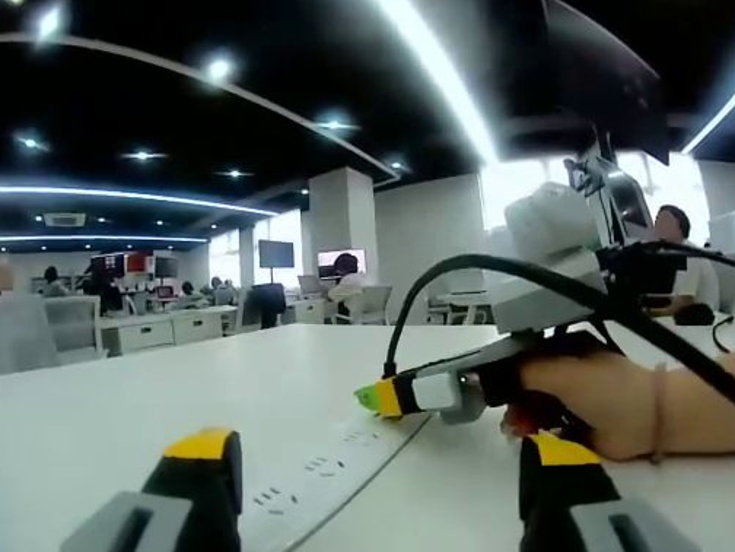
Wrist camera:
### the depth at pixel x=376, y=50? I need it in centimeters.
227.8 centimeters

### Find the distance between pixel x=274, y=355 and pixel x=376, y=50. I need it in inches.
111.6 inches

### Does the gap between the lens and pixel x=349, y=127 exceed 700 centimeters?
nope

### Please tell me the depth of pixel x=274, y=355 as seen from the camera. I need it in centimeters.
52.4 centimeters

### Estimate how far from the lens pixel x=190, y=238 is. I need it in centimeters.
587.5 centimeters

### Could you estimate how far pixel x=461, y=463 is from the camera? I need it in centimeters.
16.2 centimeters

